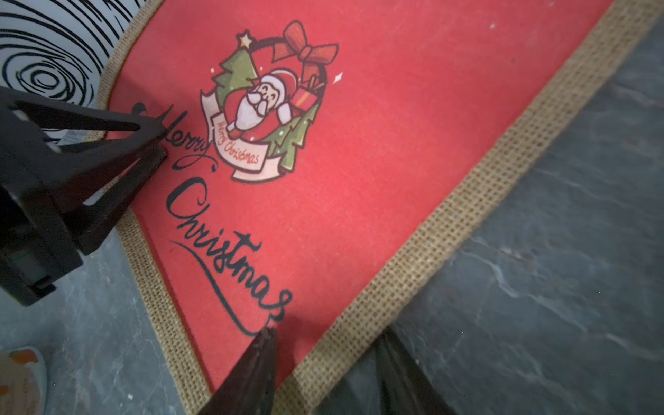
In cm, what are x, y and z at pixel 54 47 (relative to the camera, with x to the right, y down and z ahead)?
(-30.6, -16.8, 26.2)

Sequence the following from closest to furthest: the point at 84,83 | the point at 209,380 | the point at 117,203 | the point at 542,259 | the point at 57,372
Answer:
the point at 542,259 → the point at 209,380 → the point at 117,203 → the point at 57,372 → the point at 84,83

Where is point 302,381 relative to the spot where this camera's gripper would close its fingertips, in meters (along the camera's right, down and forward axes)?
(-0.011, 0.020, 0.004)

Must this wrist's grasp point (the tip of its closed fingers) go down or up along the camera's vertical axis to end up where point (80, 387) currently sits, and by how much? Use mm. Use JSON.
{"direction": "down", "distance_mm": 60}

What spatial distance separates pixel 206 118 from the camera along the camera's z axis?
0.532ft

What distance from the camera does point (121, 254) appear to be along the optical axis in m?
0.17

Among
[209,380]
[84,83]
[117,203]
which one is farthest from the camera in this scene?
[84,83]

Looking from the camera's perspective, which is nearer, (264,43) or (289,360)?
(289,360)

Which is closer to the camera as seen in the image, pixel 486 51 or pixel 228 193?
pixel 486 51

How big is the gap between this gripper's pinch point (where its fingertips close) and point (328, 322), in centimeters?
0.7

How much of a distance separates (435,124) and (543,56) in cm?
4.6

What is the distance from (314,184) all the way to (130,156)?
11.1cm

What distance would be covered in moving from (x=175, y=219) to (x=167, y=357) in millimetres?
75

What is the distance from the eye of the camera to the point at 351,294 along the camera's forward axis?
101 millimetres

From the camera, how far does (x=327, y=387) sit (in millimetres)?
95

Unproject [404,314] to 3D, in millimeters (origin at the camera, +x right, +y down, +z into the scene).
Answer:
(33, 42, 96)

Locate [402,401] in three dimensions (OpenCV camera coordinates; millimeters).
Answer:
(23, 54, 69)

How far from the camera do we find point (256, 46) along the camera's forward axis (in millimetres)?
159

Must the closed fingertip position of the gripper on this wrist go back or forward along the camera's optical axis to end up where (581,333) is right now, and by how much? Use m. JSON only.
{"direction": "back", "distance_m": 0.018}

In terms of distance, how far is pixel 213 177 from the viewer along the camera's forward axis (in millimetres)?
147

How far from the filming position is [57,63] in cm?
26.9

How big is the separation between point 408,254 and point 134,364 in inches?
6.78

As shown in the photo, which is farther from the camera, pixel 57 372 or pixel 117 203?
pixel 57 372

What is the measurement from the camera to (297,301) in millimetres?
108

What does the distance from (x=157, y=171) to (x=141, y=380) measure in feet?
0.41

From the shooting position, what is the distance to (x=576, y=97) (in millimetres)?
87

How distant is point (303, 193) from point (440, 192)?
0.208ft
